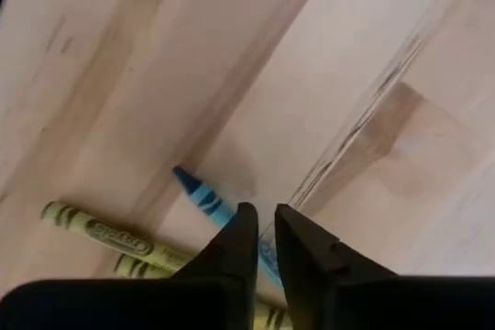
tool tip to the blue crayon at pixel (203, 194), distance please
2.9 cm.

